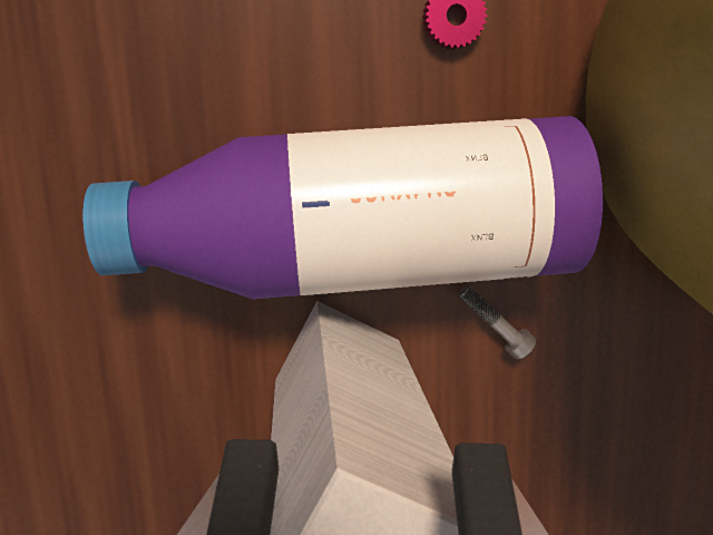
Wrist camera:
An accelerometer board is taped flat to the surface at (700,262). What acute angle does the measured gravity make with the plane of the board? 5°
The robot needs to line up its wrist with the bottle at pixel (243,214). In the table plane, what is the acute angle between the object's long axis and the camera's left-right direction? 4°
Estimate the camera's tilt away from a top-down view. 14°
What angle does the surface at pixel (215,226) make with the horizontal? 24°
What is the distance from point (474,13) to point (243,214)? 4.3 inches
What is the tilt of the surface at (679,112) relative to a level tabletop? 86°
